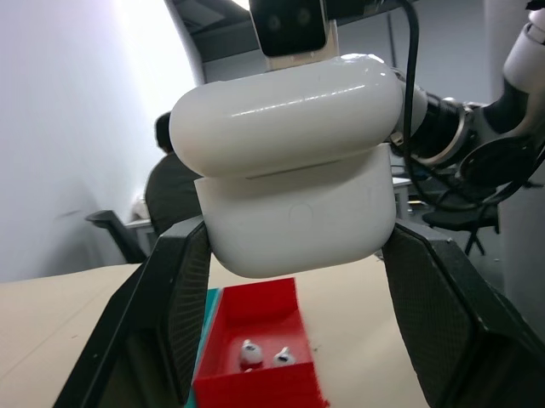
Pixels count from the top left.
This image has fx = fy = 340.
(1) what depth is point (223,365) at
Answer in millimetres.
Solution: I'd say 285 millimetres.
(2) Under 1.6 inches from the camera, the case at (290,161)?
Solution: no
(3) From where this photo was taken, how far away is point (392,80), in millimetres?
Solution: The depth is 75 millimetres.
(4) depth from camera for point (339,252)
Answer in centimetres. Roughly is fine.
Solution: It's 9 centimetres away.
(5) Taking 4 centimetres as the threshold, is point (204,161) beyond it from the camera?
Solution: yes
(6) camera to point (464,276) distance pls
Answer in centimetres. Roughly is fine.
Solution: Roughly 6 centimetres from the viewpoint.
